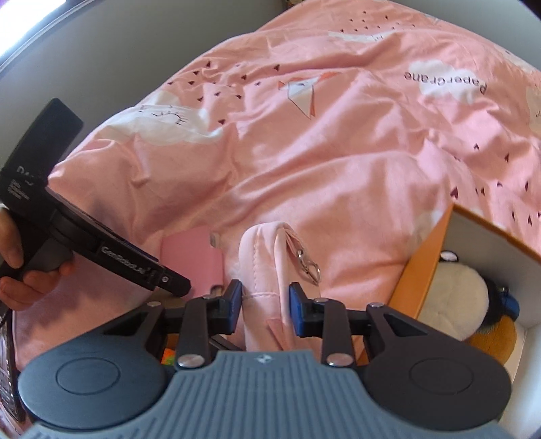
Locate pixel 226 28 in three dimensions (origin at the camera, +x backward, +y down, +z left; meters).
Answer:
(-1.187, -1.212, 0.239)

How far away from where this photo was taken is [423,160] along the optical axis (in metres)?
0.258

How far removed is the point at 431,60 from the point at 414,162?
297mm

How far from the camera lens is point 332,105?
340 mm

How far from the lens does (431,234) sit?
17.3 centimetres

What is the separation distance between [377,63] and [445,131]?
0.676 ft

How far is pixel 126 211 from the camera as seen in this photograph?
0.258 metres

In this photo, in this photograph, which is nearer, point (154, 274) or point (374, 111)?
point (154, 274)

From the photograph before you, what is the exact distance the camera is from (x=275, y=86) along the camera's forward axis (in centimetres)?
38.3

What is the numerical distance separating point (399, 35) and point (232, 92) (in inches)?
14.79

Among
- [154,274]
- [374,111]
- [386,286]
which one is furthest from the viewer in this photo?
[374,111]

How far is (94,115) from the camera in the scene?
971 mm

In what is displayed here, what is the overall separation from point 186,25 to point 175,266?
55.41 inches

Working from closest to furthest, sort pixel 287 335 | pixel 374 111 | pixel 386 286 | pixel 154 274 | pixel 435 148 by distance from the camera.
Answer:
pixel 287 335 → pixel 154 274 → pixel 386 286 → pixel 435 148 → pixel 374 111

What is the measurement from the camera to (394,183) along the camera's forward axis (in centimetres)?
24.6

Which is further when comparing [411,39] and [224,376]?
[411,39]

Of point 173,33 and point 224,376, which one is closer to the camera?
point 224,376

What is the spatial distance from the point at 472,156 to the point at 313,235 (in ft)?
0.864

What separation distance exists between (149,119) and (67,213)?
0.757 feet

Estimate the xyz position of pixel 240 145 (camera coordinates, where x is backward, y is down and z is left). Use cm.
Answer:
(-32.6, -10.9, 3.3)

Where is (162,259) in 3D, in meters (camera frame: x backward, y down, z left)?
(-0.277, 0.037, 0.120)

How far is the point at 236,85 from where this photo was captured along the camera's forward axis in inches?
16.22

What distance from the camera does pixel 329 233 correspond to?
0.246 m
